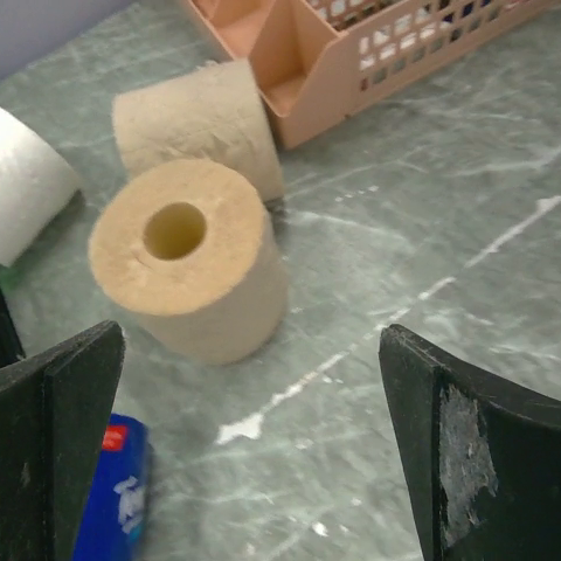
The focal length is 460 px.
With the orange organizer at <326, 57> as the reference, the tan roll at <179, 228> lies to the left in the picture.
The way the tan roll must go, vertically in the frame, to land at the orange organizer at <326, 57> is up.
